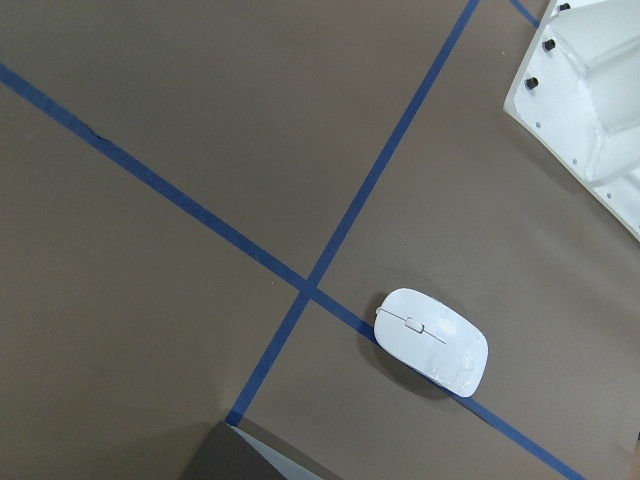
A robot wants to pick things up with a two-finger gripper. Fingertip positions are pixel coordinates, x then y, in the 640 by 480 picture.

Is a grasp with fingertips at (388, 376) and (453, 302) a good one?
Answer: Yes

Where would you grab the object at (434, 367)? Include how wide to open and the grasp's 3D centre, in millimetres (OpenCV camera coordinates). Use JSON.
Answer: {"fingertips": [[407, 385], [446, 300]], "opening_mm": 79, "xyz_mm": [89, 83, 384]}

